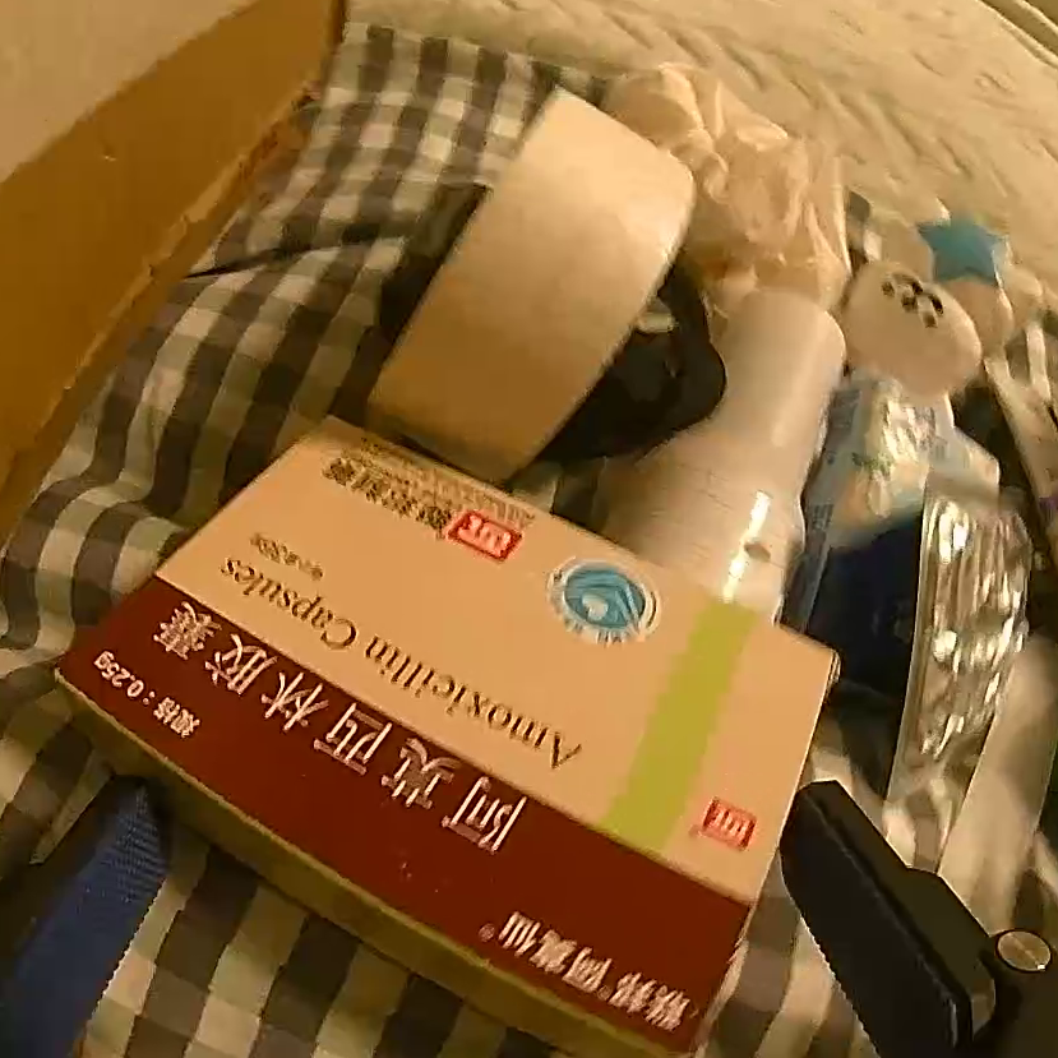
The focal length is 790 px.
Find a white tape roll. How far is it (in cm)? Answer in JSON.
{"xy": [564, 254], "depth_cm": 11.8}
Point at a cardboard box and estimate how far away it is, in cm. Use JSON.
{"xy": [486, 738], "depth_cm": 10.6}
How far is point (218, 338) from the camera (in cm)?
18.2
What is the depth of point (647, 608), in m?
0.124
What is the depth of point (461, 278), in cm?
12.0
